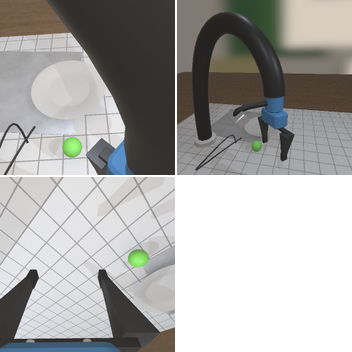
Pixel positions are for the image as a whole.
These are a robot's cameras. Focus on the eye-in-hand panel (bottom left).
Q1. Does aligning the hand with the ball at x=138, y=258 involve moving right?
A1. Yep

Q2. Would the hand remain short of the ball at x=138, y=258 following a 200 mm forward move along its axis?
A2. Nope

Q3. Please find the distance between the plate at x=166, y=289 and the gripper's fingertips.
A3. 31.7 cm

